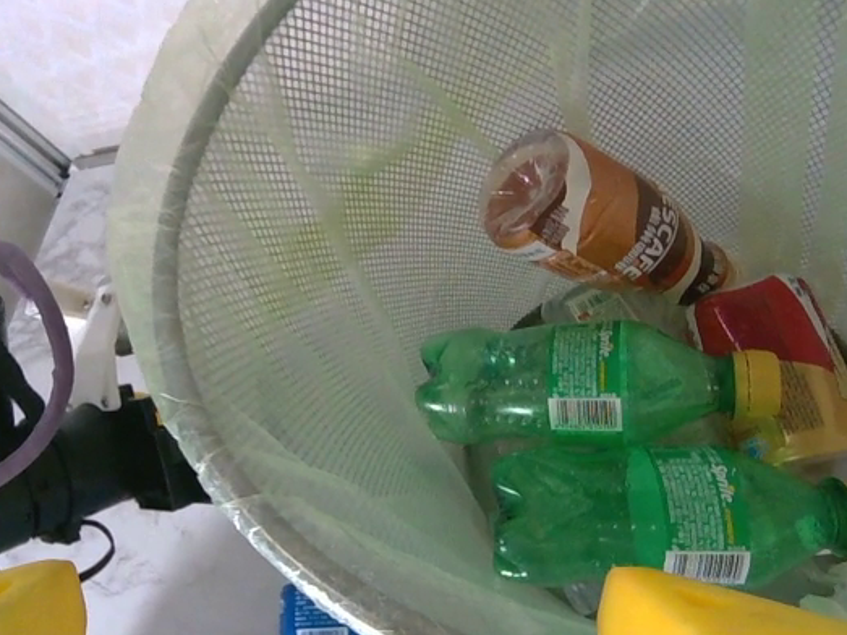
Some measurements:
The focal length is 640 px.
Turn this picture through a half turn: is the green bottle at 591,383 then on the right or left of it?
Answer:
left
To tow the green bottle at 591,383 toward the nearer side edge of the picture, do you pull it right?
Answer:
yes
